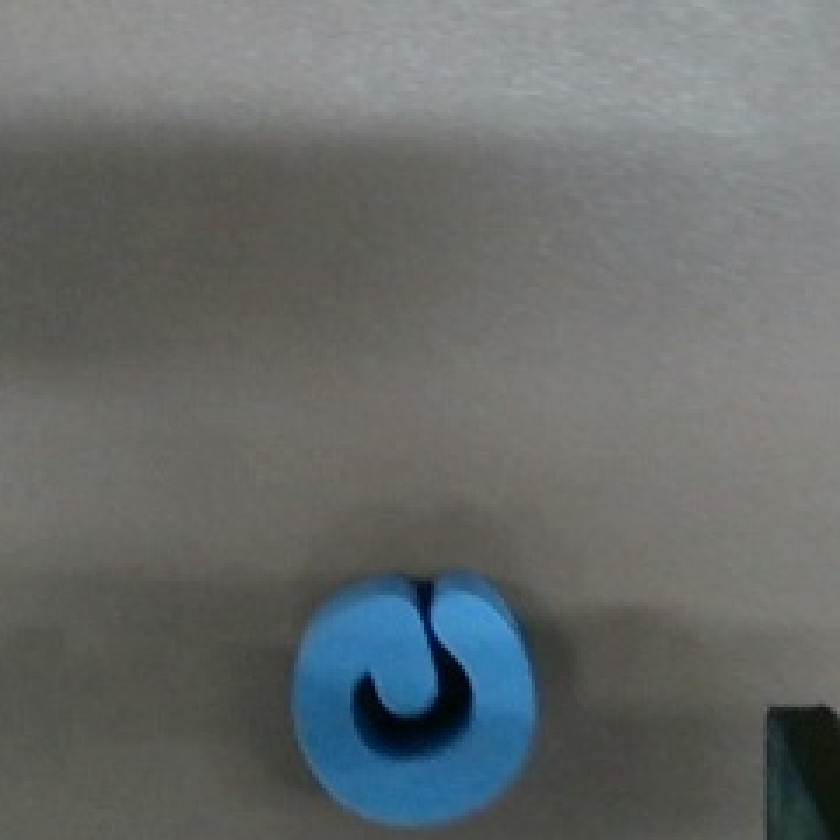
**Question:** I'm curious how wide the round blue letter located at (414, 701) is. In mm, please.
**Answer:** 31 mm

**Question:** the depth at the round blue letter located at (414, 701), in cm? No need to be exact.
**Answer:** 18 cm

